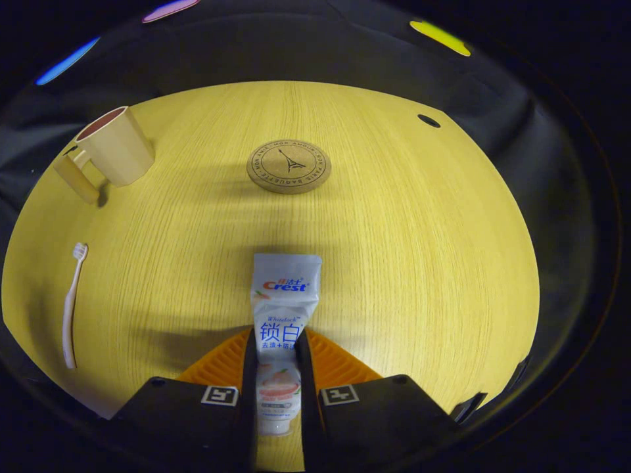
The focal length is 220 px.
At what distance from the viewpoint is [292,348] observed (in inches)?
4.58

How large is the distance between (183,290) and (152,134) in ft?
1.06

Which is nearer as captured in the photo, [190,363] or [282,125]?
[190,363]

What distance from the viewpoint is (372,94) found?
37.0 centimetres

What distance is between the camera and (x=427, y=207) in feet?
0.72

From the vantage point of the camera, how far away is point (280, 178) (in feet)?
0.69

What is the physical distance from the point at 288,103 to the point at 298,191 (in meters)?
0.24

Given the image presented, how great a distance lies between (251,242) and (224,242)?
24 mm

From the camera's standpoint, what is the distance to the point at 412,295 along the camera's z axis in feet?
0.55

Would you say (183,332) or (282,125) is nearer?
(183,332)

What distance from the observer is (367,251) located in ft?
0.60

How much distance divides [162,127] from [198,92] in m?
0.17

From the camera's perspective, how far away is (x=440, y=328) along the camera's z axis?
0.514ft

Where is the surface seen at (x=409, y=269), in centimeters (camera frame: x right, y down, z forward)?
(8.8, 3.3, 18.0)

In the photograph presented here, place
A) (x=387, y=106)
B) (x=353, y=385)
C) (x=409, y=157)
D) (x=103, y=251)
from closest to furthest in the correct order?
(x=353, y=385)
(x=103, y=251)
(x=409, y=157)
(x=387, y=106)

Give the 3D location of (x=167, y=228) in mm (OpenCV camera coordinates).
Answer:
(-143, -10, 169)

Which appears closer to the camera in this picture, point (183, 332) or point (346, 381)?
point (346, 381)

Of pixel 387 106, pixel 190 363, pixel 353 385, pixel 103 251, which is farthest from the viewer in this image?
pixel 387 106

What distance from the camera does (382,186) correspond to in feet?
0.73

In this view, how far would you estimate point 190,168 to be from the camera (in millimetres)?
209

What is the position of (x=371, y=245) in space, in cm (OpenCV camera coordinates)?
(5.1, 0.9, 18.7)

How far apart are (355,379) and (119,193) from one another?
1.065 ft
